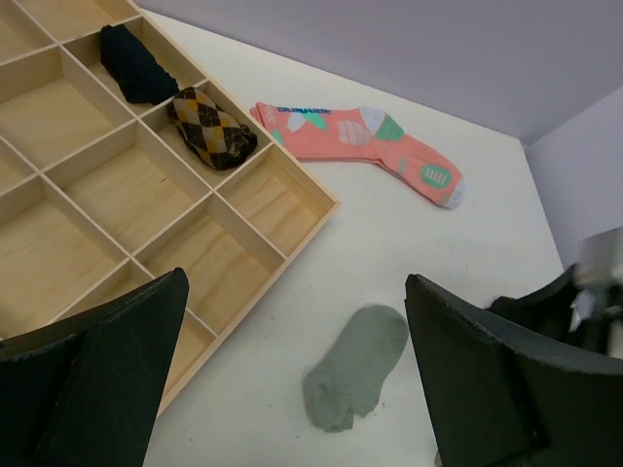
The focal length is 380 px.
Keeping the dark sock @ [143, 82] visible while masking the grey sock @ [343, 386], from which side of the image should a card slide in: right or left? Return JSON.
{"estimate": "right"}
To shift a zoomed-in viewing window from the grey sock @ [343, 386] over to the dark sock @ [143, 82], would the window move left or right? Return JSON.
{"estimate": "left"}
